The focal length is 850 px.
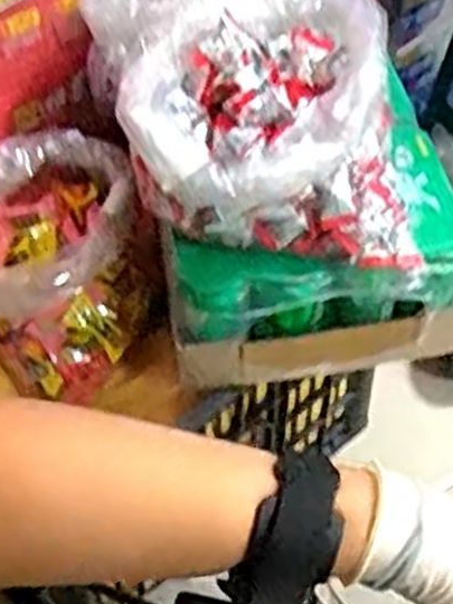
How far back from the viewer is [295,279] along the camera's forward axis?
2.281 feet

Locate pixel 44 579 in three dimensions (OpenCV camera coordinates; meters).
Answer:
(-0.074, 0.113, 0.343)

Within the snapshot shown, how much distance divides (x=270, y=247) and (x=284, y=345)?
0.092m

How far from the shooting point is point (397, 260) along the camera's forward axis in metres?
0.683

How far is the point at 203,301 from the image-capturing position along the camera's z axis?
70.5cm

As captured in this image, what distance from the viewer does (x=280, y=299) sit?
0.702 m

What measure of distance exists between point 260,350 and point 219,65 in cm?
22.9

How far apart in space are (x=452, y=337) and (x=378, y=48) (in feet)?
0.830

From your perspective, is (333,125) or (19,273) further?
(19,273)

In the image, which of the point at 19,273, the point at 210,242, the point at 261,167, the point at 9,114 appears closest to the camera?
the point at 261,167

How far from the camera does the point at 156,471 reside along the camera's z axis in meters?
0.337

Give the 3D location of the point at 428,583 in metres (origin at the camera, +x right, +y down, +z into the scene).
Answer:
(0.084, 0.116, 0.337)

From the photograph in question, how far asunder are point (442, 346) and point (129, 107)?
0.337 metres

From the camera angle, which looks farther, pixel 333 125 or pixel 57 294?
pixel 57 294

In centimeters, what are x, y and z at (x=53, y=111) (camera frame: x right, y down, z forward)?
(-17.0, -18.6, 90.7)

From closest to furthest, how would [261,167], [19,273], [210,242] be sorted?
[261,167] → [210,242] → [19,273]

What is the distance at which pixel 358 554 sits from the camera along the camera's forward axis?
33.6cm

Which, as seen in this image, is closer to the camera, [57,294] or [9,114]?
[57,294]

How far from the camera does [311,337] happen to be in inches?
28.96

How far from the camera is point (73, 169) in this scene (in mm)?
864

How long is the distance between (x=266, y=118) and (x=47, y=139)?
0.962 feet

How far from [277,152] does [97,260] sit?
0.210 metres

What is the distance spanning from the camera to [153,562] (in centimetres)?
34.3
